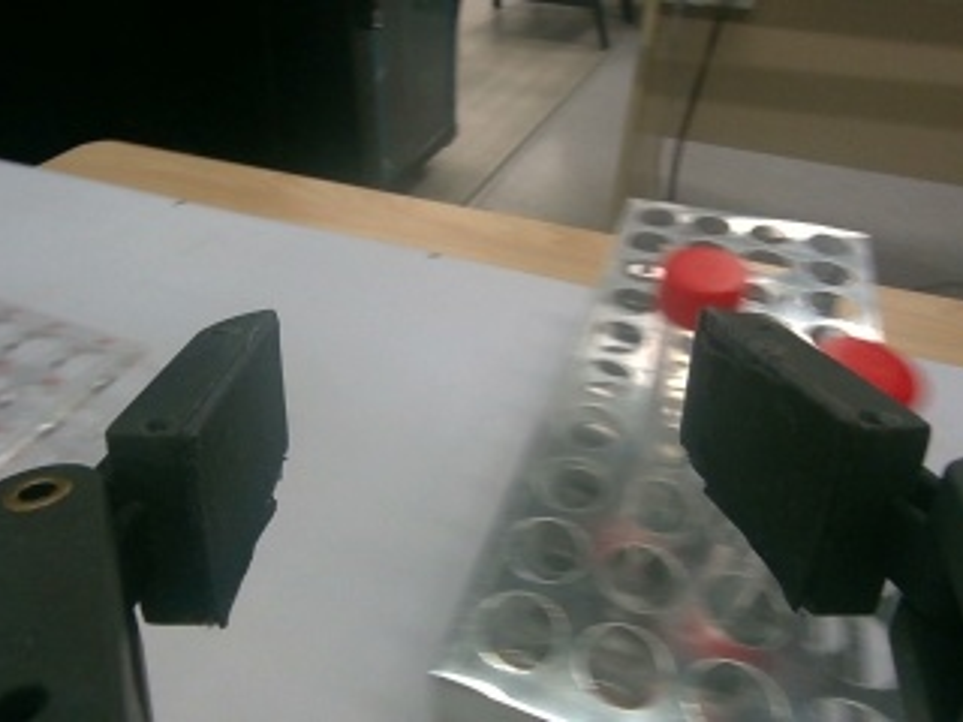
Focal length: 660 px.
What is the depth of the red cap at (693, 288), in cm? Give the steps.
Physical span ≈ 1.8 cm
Edge pixels: (660, 288), (741, 288)
Apparent span = 741 - 660 = 81 px
Depth = focal length · physical span / apparent span = 660 · 1.8 / 81 = 14.7 cm
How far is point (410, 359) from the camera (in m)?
0.34
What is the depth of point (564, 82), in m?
2.75
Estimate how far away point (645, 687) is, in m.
0.14
